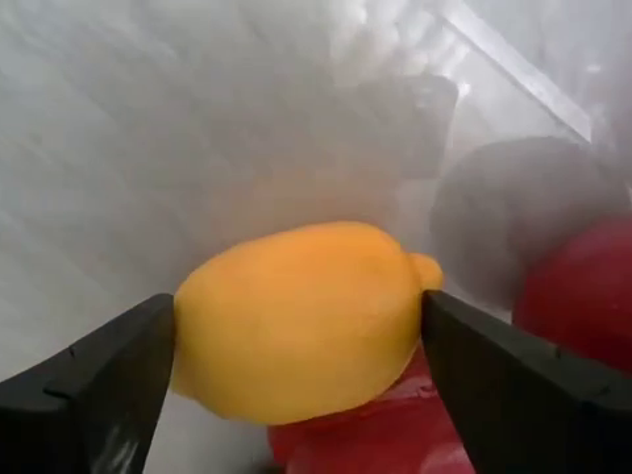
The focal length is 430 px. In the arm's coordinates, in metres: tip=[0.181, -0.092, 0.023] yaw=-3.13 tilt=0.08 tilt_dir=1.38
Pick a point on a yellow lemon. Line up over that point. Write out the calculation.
Yellow lemon: pixel (295, 320)
Going straight down, the gripper lands at: (300, 315)
Gap right in the image: about -0.002 m
Gap up in the image: about 0.005 m
Image right, in the arm's axes = (cos(yaw), sin(yaw)) = (cos(-3.13), sin(-3.13)) = (-1.000, -0.012)
Image up, in the arm's axes = (-sin(yaw), cos(yaw)) = (0.012, -1.000)
Move = gap right * image right + gap up * image up = -0.002 * (-1.000, -0.012) + 0.005 * (0.012, -1.000) = (0.002, -0.005) m
Target = tip + move = (0.181, -0.092) + (0.002, -0.005) = (0.183, -0.097) m
Length of the move = sqrt(0.002^2 + (-0.005)^2) = 0.005 m
Lined up before the move (within 0.02 m)? 0.005 < 0.02, so yes
